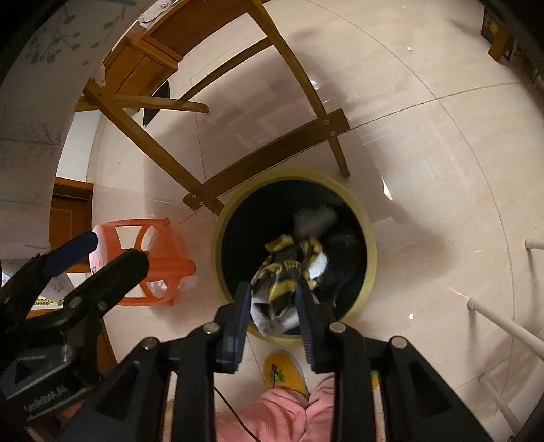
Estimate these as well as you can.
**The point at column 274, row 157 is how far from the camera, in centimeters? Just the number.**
38.9

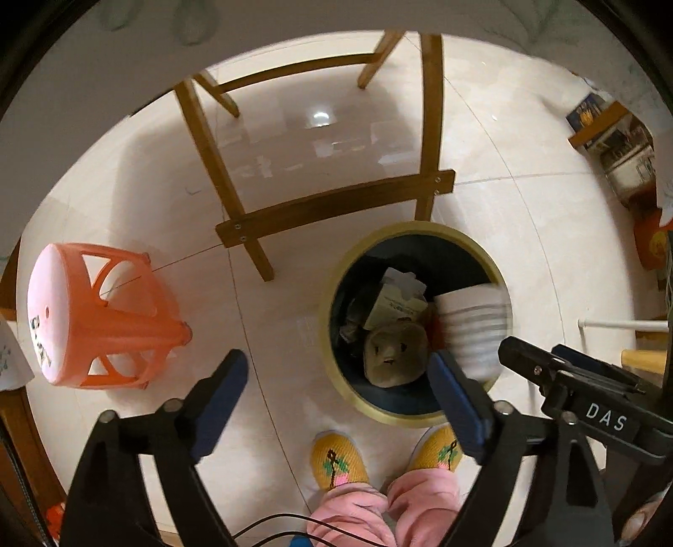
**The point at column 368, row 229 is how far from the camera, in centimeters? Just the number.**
53.6

